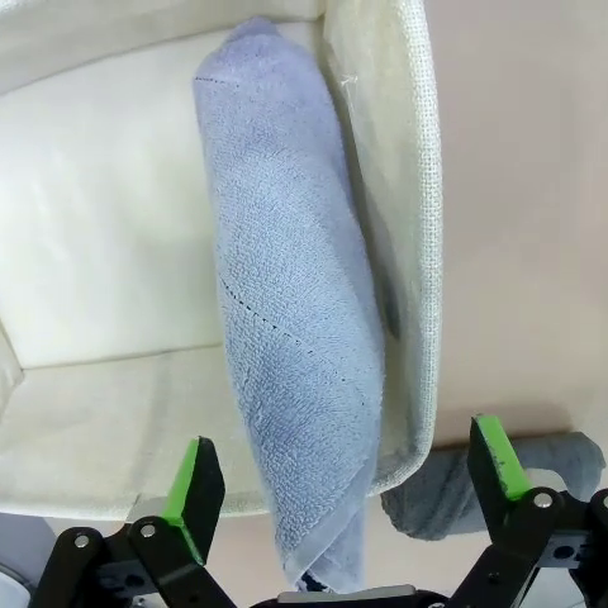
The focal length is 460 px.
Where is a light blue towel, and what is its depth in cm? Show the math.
Pixel: (294, 281)
Opposite edges: (223, 316), (372, 294)
Size in pixels = √((372 − 223)² + (316 − 294)²) = 151 px
Physical size ≈ 6.0 cm
Distance from the camera = focal length × physical size / size in pixels = 460 × 6.0 / 151 = 18.3 cm
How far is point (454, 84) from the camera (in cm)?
24.3
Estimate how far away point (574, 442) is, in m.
0.347
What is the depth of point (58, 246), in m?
0.272
